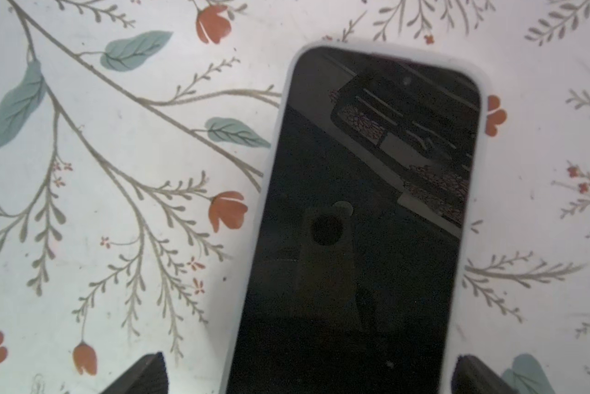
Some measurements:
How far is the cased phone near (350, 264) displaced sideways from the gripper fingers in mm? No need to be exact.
It's 15 millimetres to the right.

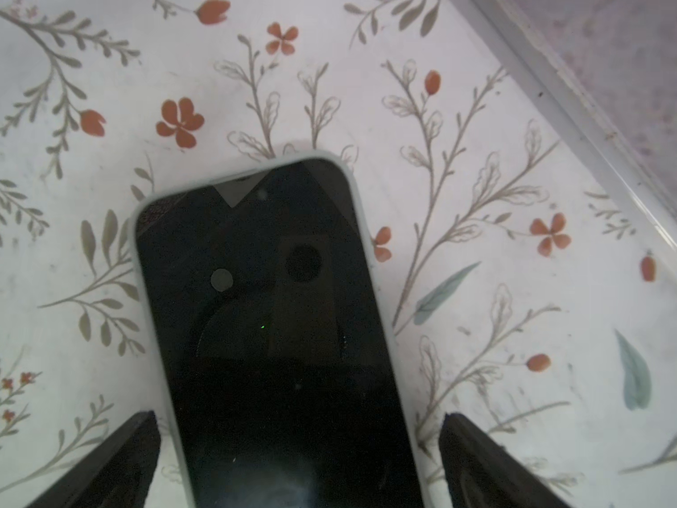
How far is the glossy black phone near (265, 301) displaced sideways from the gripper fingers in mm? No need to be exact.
It's 11 millimetres to the left.

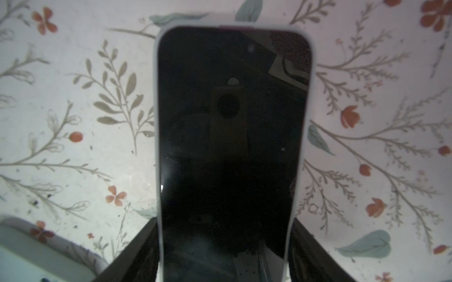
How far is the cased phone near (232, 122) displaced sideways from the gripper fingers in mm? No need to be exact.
It's 6 millimetres to the right.

